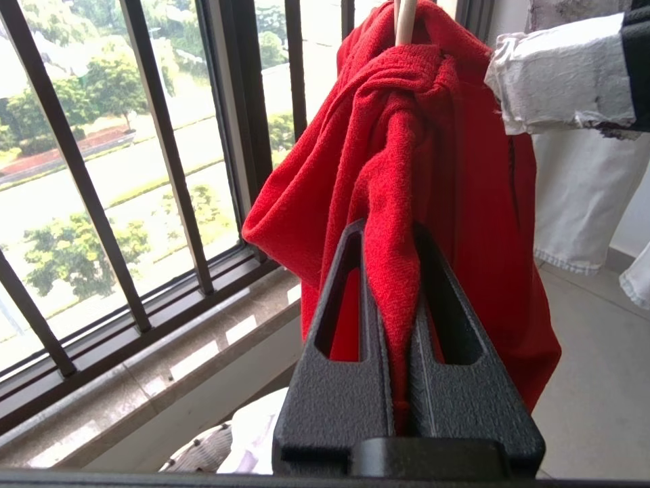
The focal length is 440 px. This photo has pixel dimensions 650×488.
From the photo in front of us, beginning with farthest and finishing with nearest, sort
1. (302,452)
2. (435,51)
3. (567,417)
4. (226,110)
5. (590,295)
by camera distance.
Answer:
1. (590,295)
2. (567,417)
3. (226,110)
4. (435,51)
5. (302,452)

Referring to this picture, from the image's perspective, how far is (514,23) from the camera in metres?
1.048

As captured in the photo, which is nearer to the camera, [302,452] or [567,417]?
[302,452]

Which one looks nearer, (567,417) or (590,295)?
(567,417)

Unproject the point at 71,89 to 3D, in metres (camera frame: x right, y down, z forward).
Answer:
(-0.319, -0.194, 0.569)

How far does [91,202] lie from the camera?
0.622 m

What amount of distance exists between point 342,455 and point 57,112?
0.613 metres

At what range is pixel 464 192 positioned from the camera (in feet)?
0.382

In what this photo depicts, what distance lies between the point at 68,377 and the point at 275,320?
14.14 inches

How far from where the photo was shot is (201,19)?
0.678 meters

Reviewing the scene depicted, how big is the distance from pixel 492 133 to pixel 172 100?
0.671 meters

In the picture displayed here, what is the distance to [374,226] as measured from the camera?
0.098 metres

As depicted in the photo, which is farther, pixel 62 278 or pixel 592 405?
pixel 592 405

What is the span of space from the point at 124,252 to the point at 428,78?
0.722 m

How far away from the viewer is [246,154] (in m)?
0.789

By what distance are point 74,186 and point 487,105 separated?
63.0 cm

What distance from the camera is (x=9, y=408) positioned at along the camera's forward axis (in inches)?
26.32

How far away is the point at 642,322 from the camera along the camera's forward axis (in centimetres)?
117.6

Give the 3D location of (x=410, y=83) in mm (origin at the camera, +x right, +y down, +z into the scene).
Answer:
(20, -37, 102)

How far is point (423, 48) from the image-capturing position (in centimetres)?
10.8

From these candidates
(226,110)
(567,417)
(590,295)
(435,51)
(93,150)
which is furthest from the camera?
(590,295)

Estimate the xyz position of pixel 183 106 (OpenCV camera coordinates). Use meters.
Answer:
(-0.226, -0.221, 0.718)

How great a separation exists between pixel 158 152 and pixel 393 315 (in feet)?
2.246
